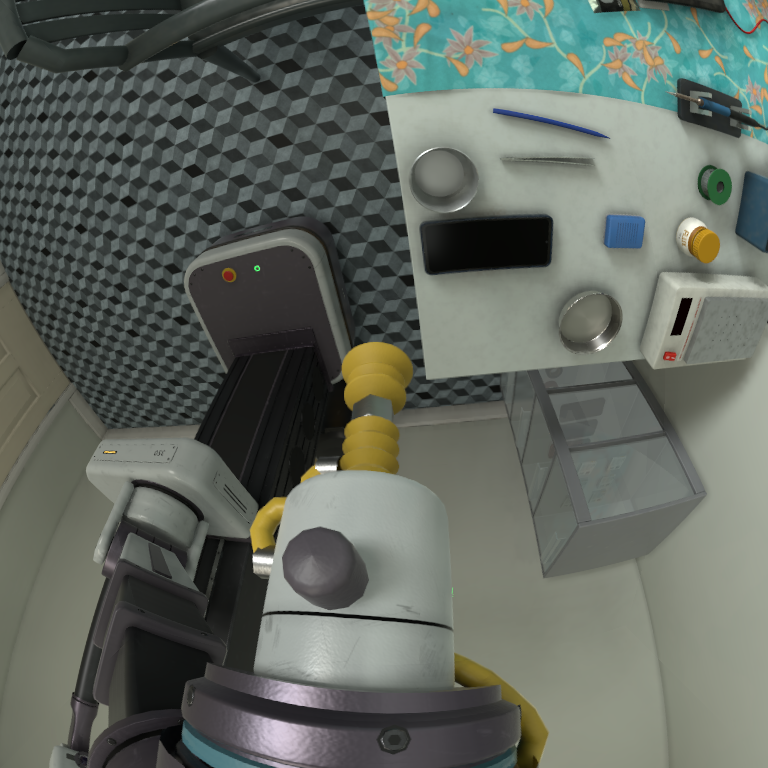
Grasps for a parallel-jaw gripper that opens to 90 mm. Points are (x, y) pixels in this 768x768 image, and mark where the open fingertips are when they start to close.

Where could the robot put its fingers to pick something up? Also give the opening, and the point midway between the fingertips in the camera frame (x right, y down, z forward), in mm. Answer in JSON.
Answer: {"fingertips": [[706, 206], [716, 160]], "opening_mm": 74, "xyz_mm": [456, -279, 290]}

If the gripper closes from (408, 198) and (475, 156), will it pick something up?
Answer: Yes

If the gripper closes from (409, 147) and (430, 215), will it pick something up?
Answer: Yes

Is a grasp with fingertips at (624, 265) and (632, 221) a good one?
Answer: No

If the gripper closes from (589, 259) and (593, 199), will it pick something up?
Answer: No

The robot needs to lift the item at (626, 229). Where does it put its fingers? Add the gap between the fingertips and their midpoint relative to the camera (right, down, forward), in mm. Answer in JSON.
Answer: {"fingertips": [[619, 253], [624, 206]], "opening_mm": 68, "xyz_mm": [315, -203, 369]}

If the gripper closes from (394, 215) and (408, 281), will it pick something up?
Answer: No

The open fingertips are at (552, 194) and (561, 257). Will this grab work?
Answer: No

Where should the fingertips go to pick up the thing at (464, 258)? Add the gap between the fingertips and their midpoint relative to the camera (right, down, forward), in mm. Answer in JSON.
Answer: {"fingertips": [[485, 207], [488, 273]], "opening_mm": 90, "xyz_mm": [128, -176, 405]}

